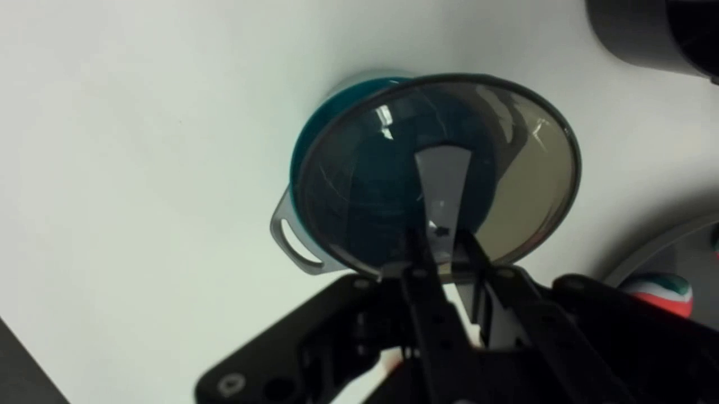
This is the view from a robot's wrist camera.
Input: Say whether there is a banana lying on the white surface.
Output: No, no banana is visible on the white surface.
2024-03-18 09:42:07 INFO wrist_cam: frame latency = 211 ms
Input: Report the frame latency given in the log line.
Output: 211 ms
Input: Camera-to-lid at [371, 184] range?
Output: The depth is 17.4 centimetres.
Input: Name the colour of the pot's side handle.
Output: Grey
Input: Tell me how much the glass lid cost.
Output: The photo can't show what the lid cost.
